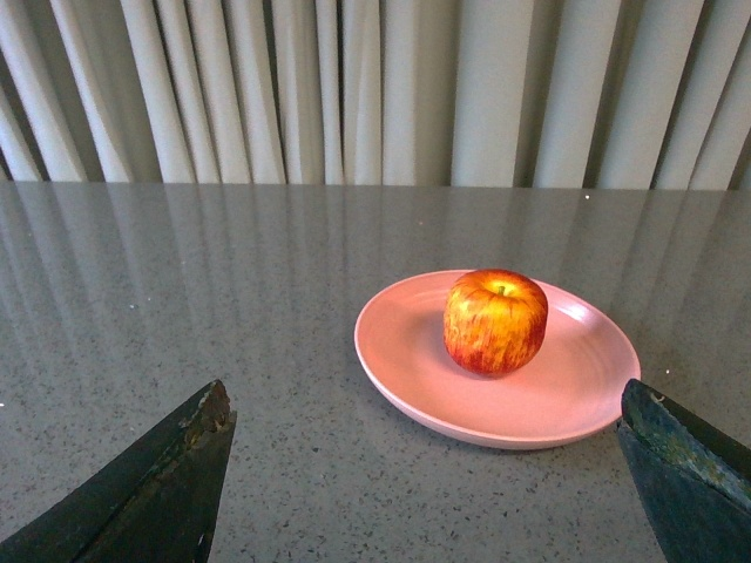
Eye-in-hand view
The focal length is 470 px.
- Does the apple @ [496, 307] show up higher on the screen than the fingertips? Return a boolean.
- true
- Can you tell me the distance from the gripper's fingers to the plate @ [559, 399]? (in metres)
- 0.240 metres
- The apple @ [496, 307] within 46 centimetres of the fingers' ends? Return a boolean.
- true
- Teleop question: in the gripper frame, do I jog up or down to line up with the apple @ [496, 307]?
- down
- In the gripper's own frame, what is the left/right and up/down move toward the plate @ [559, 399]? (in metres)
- right 0.112 metres, down 0.147 metres
